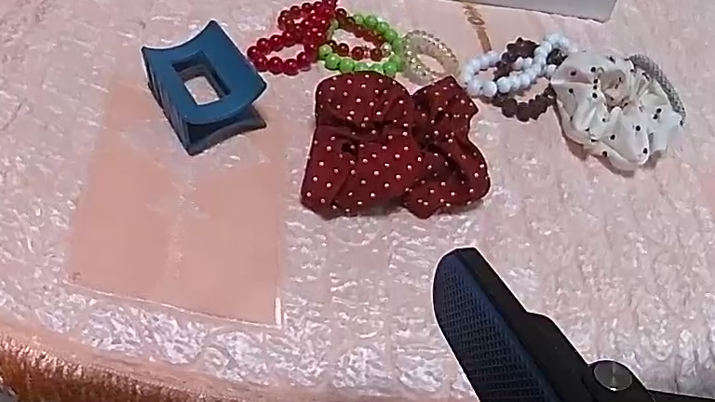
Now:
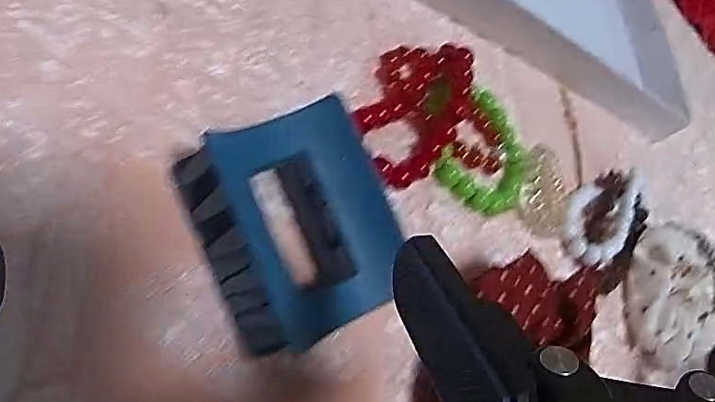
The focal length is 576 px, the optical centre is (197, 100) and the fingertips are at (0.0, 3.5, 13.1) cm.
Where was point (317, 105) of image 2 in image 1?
[206, 31]
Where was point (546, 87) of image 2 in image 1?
[449, 7]
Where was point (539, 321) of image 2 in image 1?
[392, 112]
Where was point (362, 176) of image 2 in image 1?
[236, 56]
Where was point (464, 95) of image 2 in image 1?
[343, 19]
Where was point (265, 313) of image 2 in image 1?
[178, 116]
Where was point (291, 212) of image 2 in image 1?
[206, 82]
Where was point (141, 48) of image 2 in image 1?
[131, 40]
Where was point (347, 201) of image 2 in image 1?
[225, 68]
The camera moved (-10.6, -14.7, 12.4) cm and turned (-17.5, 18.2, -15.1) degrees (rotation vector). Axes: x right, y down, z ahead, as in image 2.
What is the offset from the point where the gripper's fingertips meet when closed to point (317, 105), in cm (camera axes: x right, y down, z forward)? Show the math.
Same point in image 1: (206, 31)
Lens distortion: small
Without the rotation = (206, 31) rotated by (17.5, -18.2, 15.1) degrees = (57, -188)
Shift in y = -188 - 105 = -293 px
Pixels from centre = -188 - 100 = -288 px
Depth = (focal length · move down - pixels from centre · move ahead) / shift = (576 · (-14.7) - (-288) · 12.4) / (-293) = (-8467.2 - (-3571.2)) / (-293) = -4896 / (-293) = 16.7 cm
Right of the camera = (x - centre x) · depth / focal length = (317 - 197) · 16.7 / 576 = 3.5 cm
Down from the camera = (y - centre y) · depth / focal length = (105 - 100) · 16.7 / 576 = 0.1 cm
From the fingertips = (right, down, depth) - fingertips = (3.5, 0.1, 16.7) - (0.0, 3.5, 13.1) = (3.5, -3.4, 3.6) cm
Between the fingers? no
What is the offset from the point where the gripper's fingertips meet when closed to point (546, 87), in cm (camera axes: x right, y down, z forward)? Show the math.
Same point in image 1: (449, 7)
Lens distortion: too large to triangulate
Depth ≈ 27.0 cm
Right of the camera ≈ 18.8 cm
Down from the camera ≈ -0.7 cm
From the fingertips = (right, down, depth) - fingertips = (18.8, -0.7, 27.0) - (0.0, 3.5, 13.1) = (18.8, -4.2, 13.9) cm
Between the fingers? no
